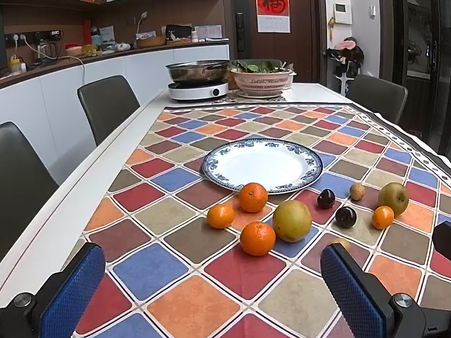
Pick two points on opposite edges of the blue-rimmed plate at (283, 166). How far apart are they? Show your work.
Real size: about 21.6 cm
Edges: (204, 159), (322, 171)
Size in the image = sqrt((322 - 204)^2 + (171 - 159)^2) = 119 px
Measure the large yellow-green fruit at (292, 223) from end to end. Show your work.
Real size: about 4.9 cm
Edges: (292, 200), (292, 242)
Size in the image = 242 - 200 = 42 px
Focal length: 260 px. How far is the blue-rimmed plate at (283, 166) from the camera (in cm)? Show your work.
Distance from the camera = focal length * real size / size in the image = 260 * 21.6 / 119 = 47.2 cm
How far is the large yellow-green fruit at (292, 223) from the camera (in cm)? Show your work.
Distance from the camera = focal length * real size / size in the image = 260 * 4.9 / 42 = 30.3 cm
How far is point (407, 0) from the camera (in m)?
1.322
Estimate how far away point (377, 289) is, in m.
0.068
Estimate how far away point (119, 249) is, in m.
0.308
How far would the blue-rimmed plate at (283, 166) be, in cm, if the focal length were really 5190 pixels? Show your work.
Distance from the camera = focal length * real size / size in the image = 5190 * 21.6 / 119 = 942.1 cm
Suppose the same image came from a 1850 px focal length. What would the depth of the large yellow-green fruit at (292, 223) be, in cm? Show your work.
Distance from the camera = focal length * real size / size in the image = 1850 * 4.9 / 42 = 215.8 cm
